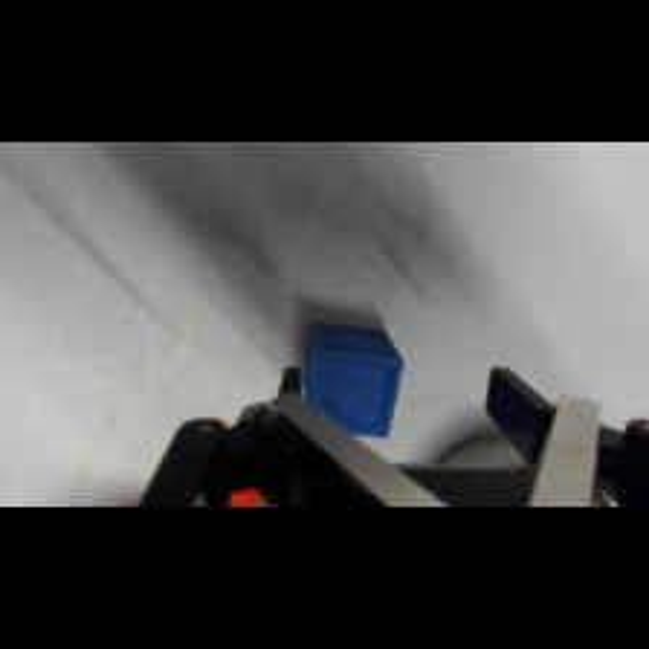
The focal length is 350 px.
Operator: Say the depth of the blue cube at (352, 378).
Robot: About 20.2 centimeters
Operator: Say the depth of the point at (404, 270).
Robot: About 23.8 centimeters
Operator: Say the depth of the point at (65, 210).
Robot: About 22.2 centimeters
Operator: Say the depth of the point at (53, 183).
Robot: About 21.7 centimeters
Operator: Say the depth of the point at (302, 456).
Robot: About 9.6 centimeters
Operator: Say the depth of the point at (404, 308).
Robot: About 24.6 centimeters
